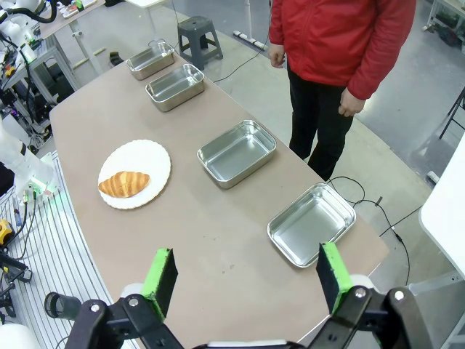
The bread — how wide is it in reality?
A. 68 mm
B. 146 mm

A

